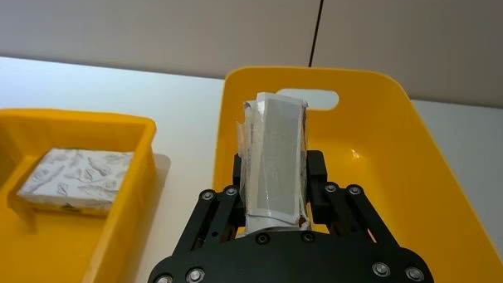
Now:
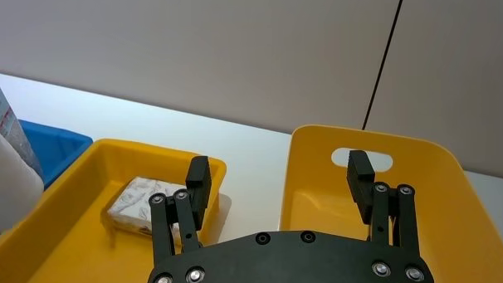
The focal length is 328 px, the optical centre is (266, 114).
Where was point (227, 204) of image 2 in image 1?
[165, 164]
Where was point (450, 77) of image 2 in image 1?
[395, 0]
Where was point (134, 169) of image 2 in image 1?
[48, 140]
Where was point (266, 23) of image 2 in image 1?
out of view
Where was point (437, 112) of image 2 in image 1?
[383, 41]
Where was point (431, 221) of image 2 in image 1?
[380, 155]
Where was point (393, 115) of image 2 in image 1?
[339, 48]
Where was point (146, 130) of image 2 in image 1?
[66, 93]
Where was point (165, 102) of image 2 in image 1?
[87, 58]
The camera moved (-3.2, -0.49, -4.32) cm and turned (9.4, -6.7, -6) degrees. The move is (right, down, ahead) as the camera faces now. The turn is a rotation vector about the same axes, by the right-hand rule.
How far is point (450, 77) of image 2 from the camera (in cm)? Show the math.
Match in image 1: (395, 0)
Lens distortion: small
Corrected for the turn = (395, 0) rotated by (-9.4, 6.7, 6) degrees = (444, 69)
Shift in y = 69 - 77 = -8 px, too small to triangulate
Estimated depth: about 43.4 cm
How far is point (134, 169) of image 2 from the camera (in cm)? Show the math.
Match in image 1: (48, 140)
Lens distortion: small
Corrected for the turn = (48, 140) rotated by (-9.4, 6.7, 6) degrees = (92, 171)
Shift in x = 92 - 134 = -42 px
Pixels from centre = 92 - 266 = -174 px
Depth = (focal length * move right - pixels from centre * move ahead) / shift = (328 * (-3.2) - (-174) * (-4.32)) / (-42) = (-1049.6 - 751.68) / (-42) = -1801.28 / (-42) = 42.9 cm
